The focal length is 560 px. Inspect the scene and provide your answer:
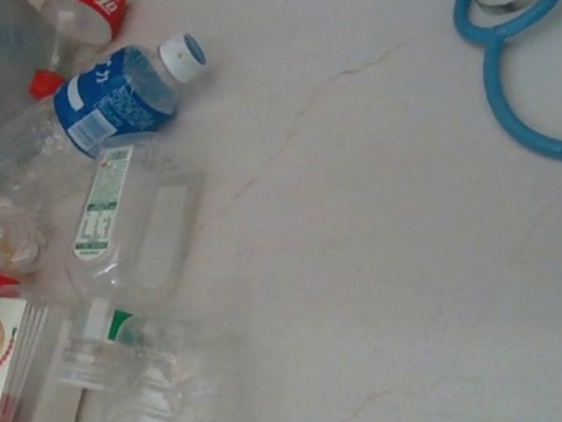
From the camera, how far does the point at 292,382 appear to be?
301 millimetres

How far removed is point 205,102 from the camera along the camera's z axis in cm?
43.7

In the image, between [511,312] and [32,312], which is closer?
[511,312]

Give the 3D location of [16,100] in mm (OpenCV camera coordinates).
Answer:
(-229, -95, 492)

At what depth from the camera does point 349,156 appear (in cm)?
34.9

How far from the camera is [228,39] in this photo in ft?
1.497

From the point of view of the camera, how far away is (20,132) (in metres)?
0.443

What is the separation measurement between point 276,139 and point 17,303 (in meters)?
0.196

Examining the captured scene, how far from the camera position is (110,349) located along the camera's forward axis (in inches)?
12.83

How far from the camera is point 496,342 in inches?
10.23

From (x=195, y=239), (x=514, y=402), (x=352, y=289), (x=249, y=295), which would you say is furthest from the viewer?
(x=195, y=239)

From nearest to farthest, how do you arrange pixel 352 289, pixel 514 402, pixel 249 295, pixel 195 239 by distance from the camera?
pixel 514 402
pixel 352 289
pixel 249 295
pixel 195 239

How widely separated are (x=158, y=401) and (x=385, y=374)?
0.118m

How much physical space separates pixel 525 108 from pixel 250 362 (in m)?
0.206

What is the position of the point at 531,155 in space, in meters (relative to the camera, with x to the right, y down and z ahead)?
(0.129, -0.028, 0.293)

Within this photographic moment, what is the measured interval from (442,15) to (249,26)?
155 mm

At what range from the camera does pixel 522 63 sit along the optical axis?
317mm

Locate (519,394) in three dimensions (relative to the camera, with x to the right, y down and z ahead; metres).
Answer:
(0.107, 0.082, 0.246)

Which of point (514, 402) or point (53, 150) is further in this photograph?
point (53, 150)

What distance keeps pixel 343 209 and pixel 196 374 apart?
12.8cm

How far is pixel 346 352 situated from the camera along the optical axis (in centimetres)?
29.4

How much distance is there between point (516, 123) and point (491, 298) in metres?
0.093
